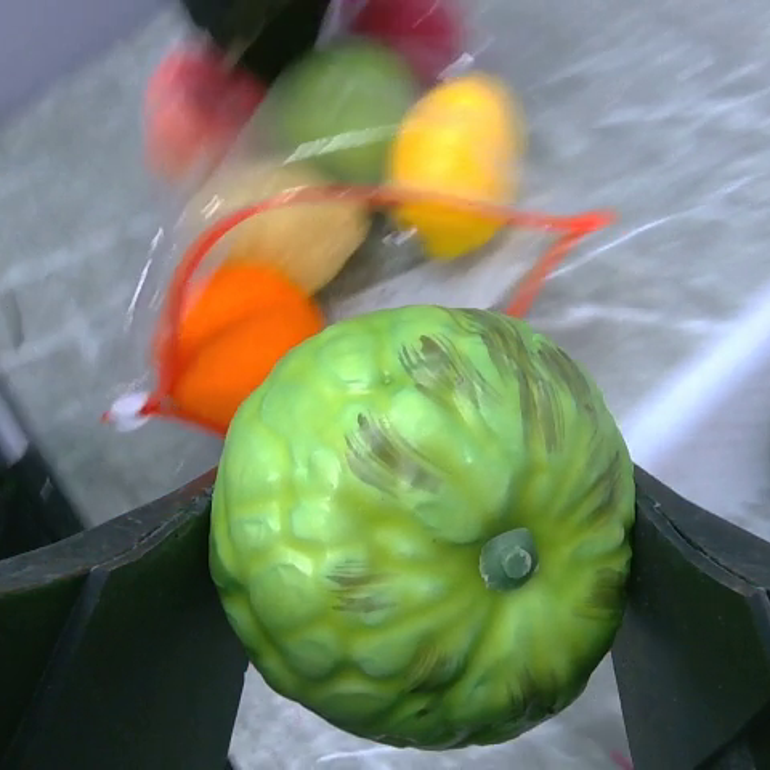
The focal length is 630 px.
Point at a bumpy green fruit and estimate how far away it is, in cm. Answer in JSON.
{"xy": [427, 522], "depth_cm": 8.8}
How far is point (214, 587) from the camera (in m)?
0.10
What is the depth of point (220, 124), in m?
0.33
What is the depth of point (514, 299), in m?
0.34
